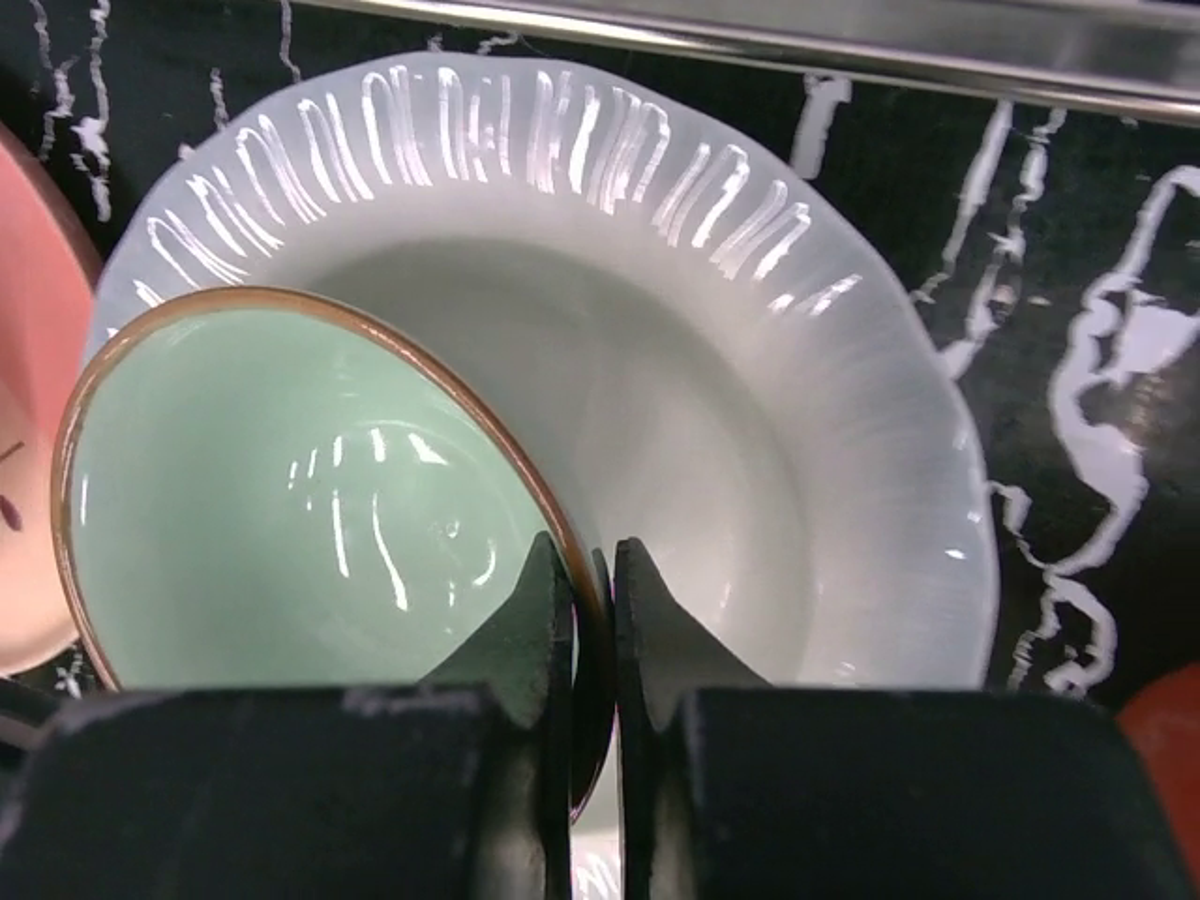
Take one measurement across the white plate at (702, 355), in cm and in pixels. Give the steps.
True size ≈ 16.5 cm
Opposite edges: (207, 144), (989, 517)
Size in pixels = sqrt((989 - 207)^2 + (517 - 144)^2) = 866 px
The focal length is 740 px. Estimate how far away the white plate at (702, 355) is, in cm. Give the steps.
Depth = focal length * true size / size in pixels = 740 * 16.5 / 866 = 14.1 cm
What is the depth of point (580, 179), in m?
0.131
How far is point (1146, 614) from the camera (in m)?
0.165
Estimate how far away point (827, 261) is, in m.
0.123
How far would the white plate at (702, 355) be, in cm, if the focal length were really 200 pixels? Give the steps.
Depth = focal length * true size / size in pixels = 200 * 16.5 / 866 = 3.8 cm
